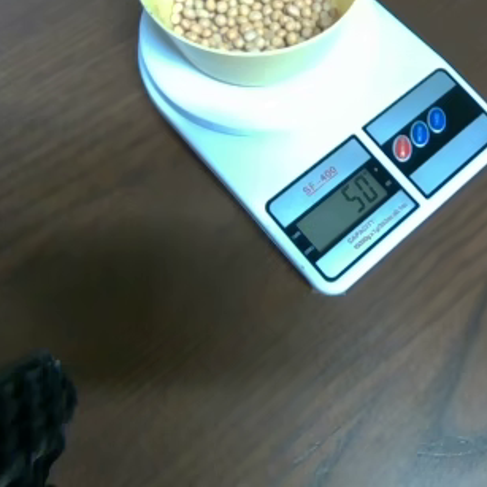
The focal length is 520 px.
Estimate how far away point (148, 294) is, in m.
0.274
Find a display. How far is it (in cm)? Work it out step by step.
Location: (356, 199)
Opposite edges: (308, 238), (376, 180)
Span in the image = sqrt((376 - 308)**2 + (238 - 180)**2) = 89 px
Real span ~ 5.0 cm
Distance = focal length * real span / span in the image = 520 * 5.0 / 89 = 29.2 cm
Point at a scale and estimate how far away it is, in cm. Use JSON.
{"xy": [341, 148], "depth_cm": 28.9}
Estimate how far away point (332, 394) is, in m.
0.258
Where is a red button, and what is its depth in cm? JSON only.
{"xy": [402, 143], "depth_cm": 29.5}
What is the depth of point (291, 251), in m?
0.268
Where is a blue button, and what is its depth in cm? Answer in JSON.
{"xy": [437, 116], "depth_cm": 30.2}
